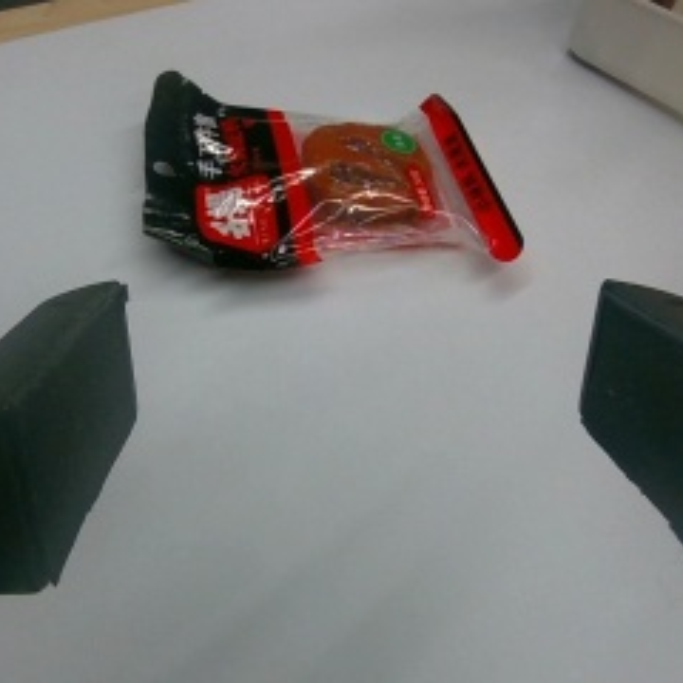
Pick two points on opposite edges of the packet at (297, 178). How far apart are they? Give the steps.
Actual size ≈ 15.1 cm
Edges: (145, 165), (497, 195)
Size in the image = √((497 - 145)² + (195 - 165)²) = 353 px
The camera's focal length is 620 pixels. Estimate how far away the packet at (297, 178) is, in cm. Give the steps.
Depth = focal length × actual size / size in the image = 620 × 15.1 / 353 = 26.5 cm
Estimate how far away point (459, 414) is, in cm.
22.0
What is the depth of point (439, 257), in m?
0.27
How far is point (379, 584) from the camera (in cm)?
17.9
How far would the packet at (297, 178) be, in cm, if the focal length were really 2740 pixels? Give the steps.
Depth = focal length × actual size / size in the image = 2740 × 15.1 / 353 = 117.2 cm
